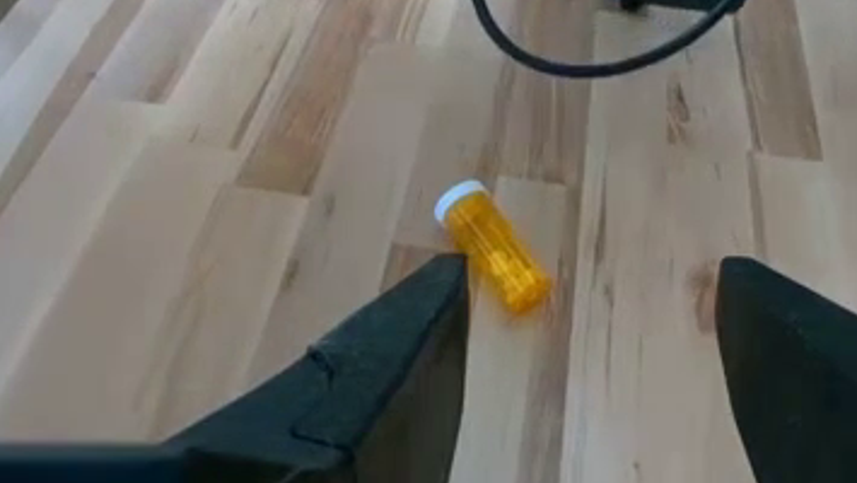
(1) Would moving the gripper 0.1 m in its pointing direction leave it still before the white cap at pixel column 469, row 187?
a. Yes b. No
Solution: a
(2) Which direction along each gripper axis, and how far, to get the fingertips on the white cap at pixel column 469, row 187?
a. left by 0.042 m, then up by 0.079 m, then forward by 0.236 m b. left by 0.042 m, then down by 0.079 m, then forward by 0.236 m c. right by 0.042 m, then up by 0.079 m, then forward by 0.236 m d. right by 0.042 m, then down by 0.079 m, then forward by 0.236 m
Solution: b
